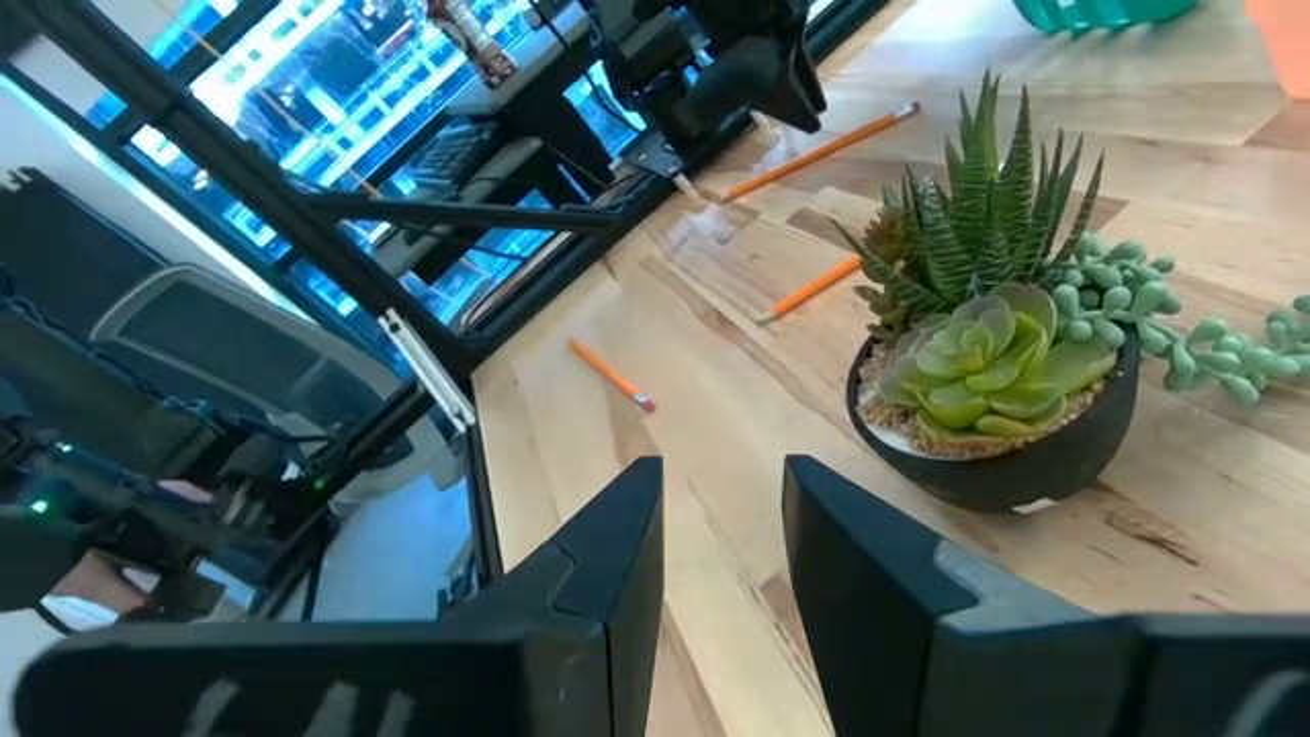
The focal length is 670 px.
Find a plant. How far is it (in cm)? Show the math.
Position in the image: (985, 375)
Opposite edges: (927, 433), (1054, 306)
Apparent span = √((1054 - 927)² + (433 - 306)²) = 180 px
Real span ≈ 6.0 cm
Distance from the camera = focal length · real span / apparent span = 670 · 6.0 / 180 = 22.3 cm
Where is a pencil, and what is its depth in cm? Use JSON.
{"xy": [584, 351], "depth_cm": 58.5}
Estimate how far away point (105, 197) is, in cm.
308.5
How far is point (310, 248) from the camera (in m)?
0.635
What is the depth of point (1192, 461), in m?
0.233
